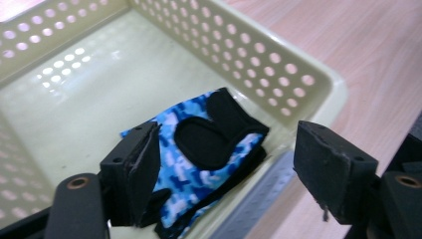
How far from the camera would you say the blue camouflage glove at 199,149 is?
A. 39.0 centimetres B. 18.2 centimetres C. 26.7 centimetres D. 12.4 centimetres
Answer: B. 18.2 centimetres
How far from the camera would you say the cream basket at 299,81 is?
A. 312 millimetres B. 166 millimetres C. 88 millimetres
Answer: B. 166 millimetres
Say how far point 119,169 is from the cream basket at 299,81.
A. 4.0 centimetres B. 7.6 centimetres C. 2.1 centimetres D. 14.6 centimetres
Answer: D. 14.6 centimetres
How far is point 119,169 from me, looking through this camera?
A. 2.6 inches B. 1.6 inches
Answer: A. 2.6 inches
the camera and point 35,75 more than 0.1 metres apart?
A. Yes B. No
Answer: A. Yes
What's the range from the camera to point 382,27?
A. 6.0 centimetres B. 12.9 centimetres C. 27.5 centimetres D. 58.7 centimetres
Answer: C. 27.5 centimetres
